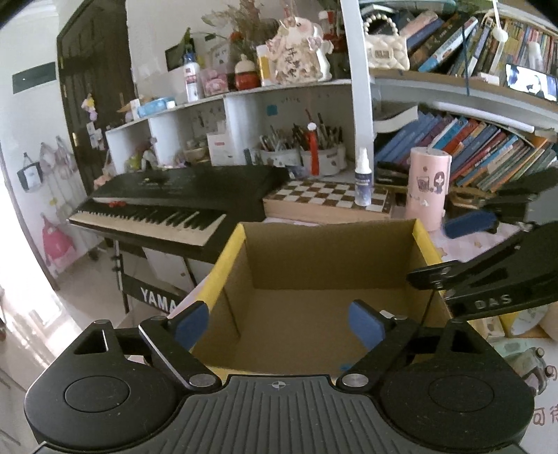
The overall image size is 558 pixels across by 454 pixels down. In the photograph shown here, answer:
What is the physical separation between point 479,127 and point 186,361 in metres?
0.737

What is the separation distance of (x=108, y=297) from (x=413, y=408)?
199.7 cm

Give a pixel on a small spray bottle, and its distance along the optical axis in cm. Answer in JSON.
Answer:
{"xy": [363, 178], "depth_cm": 47.1}

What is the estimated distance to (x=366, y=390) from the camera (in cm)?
5.6

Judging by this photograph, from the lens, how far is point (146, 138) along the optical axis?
1.188m

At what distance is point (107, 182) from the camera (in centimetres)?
102.3

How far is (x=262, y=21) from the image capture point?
583 mm

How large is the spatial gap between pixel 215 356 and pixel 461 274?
0.232 metres

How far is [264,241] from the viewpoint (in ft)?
1.144

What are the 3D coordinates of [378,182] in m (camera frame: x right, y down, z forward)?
(0.246, -0.147, 0.613)

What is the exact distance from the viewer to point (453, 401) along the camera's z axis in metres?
0.044

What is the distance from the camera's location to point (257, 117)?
0.867m

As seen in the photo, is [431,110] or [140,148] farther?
[140,148]

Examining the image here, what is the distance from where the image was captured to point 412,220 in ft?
0.980

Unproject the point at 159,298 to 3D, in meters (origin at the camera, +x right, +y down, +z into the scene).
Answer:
(-0.511, 0.242, 0.997)

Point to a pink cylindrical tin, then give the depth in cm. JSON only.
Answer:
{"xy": [427, 189], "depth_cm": 43.4}

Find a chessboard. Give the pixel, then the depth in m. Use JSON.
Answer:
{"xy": [328, 199], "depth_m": 0.550}

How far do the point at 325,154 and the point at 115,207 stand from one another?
2.440ft

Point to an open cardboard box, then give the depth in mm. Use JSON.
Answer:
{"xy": [422, 241], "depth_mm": 276}

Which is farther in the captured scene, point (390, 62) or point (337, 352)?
point (390, 62)

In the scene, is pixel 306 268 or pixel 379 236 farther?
pixel 306 268

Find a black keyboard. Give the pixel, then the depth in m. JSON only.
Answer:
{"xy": [174, 203], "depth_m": 0.694}
